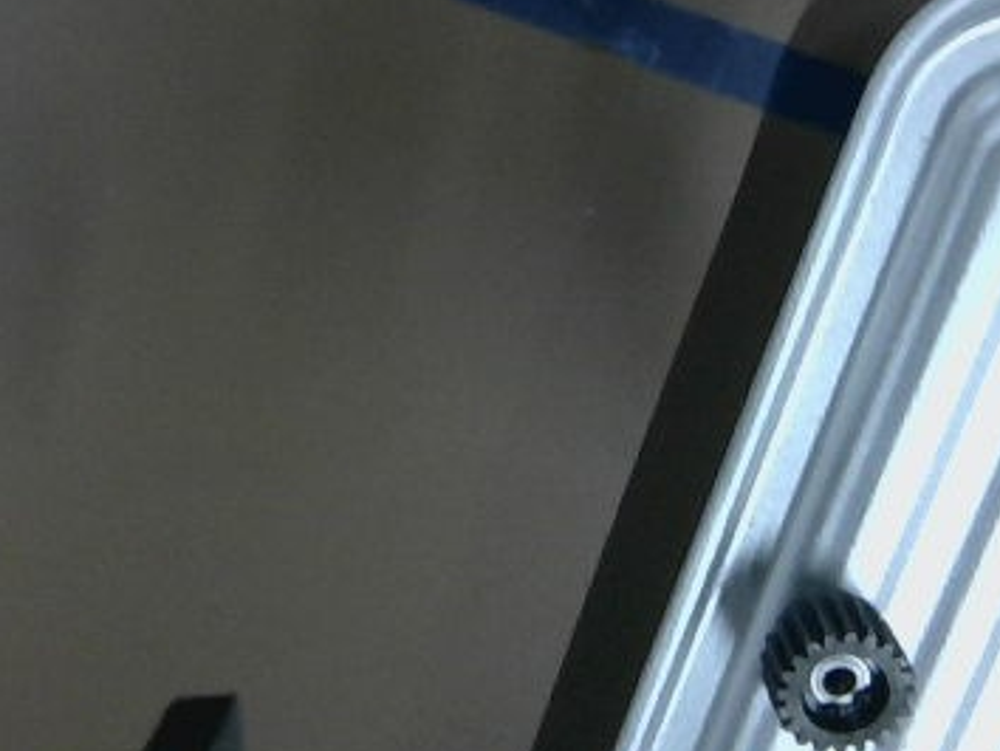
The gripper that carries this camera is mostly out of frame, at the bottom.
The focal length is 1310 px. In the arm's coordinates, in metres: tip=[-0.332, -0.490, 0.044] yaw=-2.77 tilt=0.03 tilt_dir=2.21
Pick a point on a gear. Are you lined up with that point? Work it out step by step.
Gear: pixel (834, 664)
Going straight down, the gripper lands at: (610, 572)
Offset right in the picture ~ 0.033 m
Offset up in the picture ~ -0.012 m
Picture right, in the arm's axes = (cos(yaw), sin(yaw)) = (cos(-2.77), sin(-2.77)) = (-0.932, -0.363)
Picture up, in the arm's axes = (-sin(yaw), cos(yaw)) = (0.363, -0.932)
Move = offset right * picture right + offset up * picture up = 0.033 * (-0.932, -0.363) + (-0.012) * (0.363, -0.932) = (-0.035, -0.001) m
Goal = tip + move = (-0.332, -0.490) + (-0.035, -0.001) = (-0.367, -0.491) m
Length of the move = sqrt((-0.035)**2 + (-0.001)**2) = 0.035 m
Lined up (within 0.02 m)? 0.035 >= 0.02, so no
